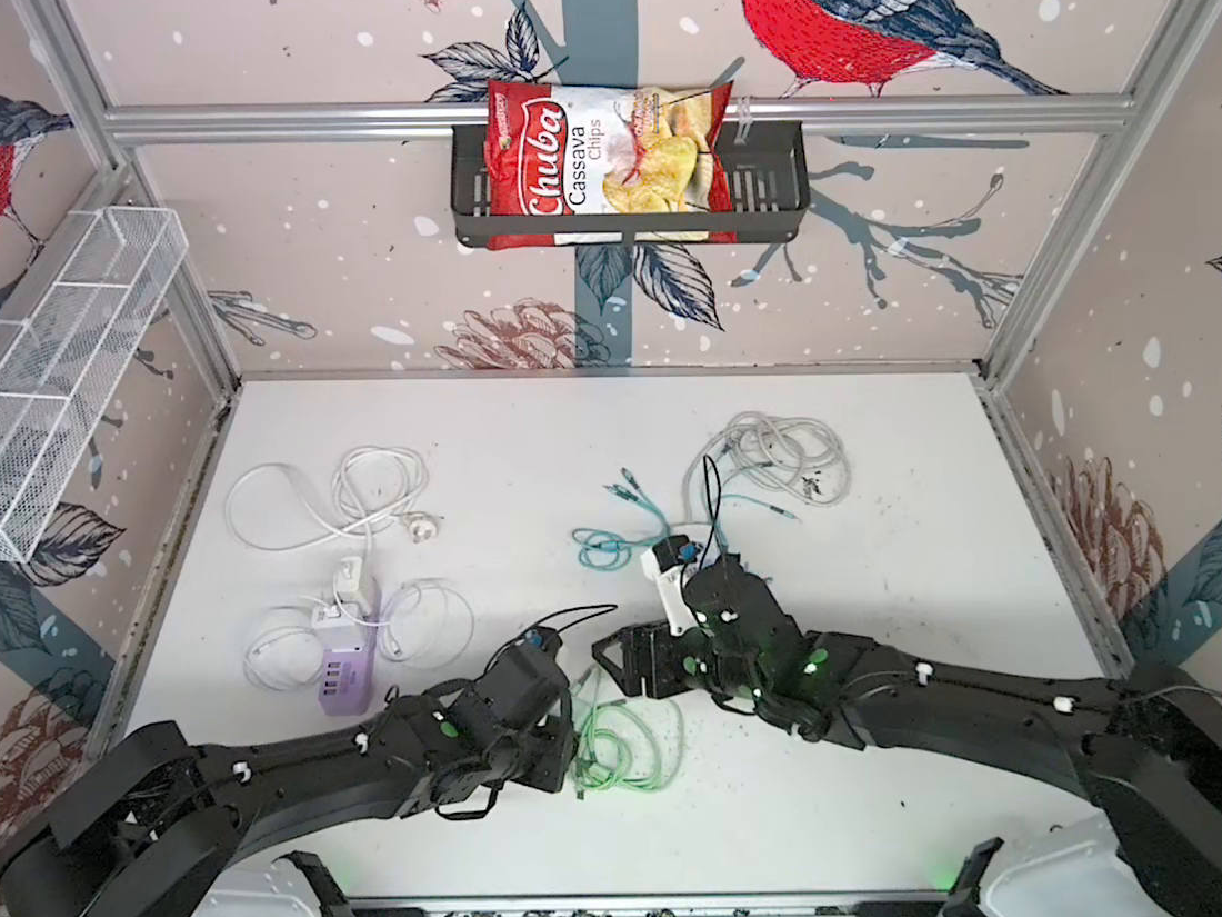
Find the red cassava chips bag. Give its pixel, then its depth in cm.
(551, 148), 90.8 cm
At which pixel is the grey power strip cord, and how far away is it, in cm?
(802, 458), 113.2 cm
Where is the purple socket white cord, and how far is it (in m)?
(379, 489), 1.103 m
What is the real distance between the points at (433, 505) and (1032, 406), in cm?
90.2
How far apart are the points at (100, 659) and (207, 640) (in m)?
0.13
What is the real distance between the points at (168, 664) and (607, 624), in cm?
54.0
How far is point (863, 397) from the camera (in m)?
1.25
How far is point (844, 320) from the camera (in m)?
1.25
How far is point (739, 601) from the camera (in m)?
0.64
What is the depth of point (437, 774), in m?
0.60
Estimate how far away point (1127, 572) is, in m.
1.00
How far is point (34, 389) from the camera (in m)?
0.80
